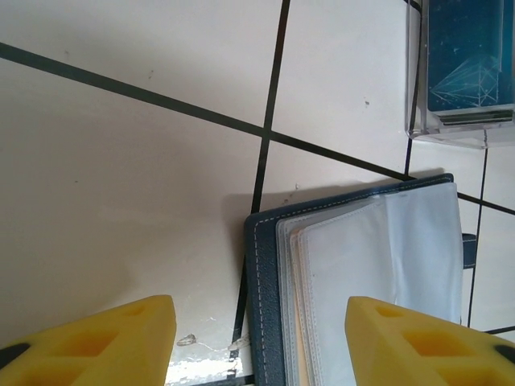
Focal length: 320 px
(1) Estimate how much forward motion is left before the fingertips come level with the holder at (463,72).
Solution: 11.3 cm
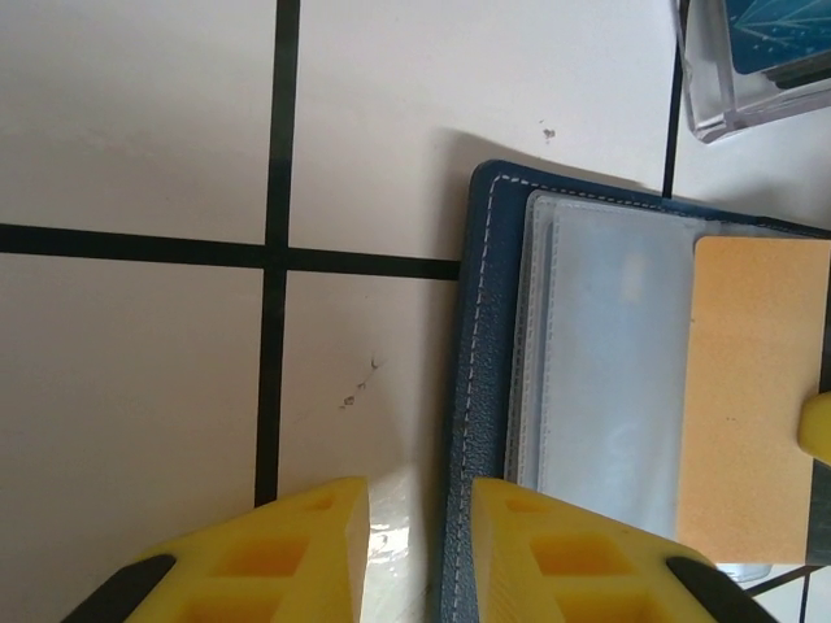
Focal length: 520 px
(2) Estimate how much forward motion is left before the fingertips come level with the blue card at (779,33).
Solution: 6.9 cm
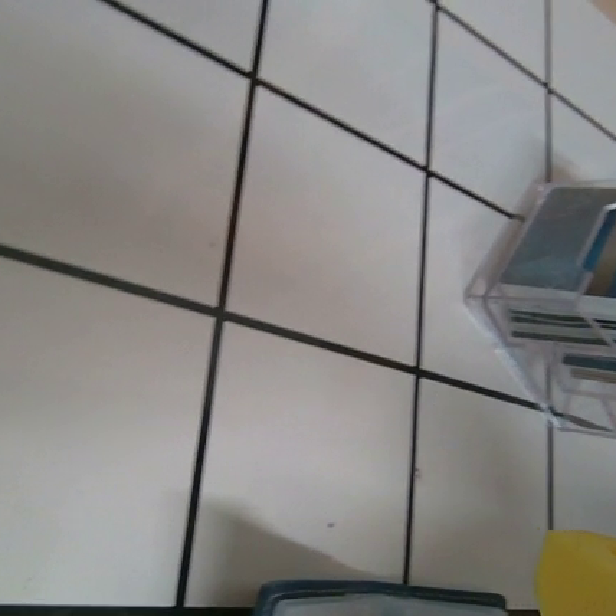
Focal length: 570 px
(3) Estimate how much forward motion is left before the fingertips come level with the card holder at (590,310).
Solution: 16.7 cm
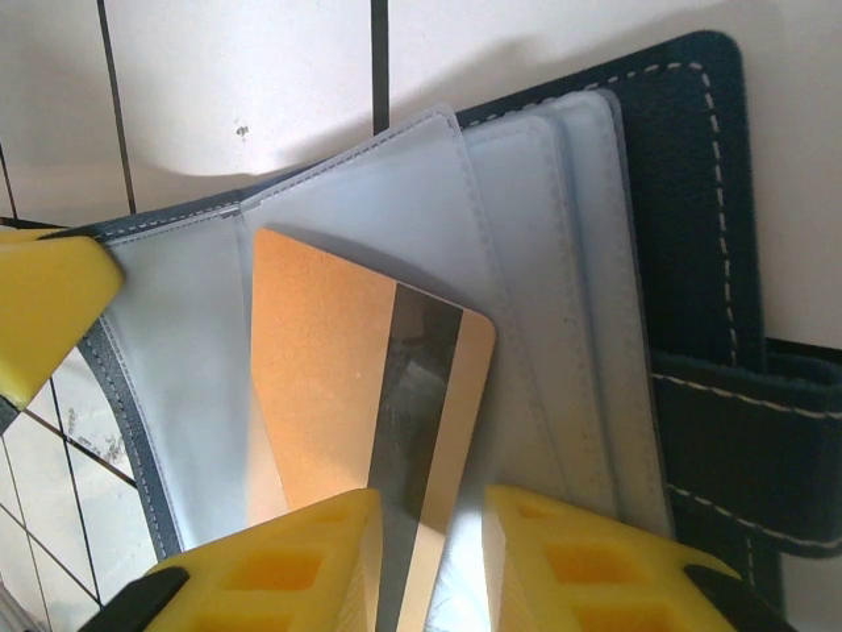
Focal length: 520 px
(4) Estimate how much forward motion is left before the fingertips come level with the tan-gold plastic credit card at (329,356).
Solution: 2.2 cm
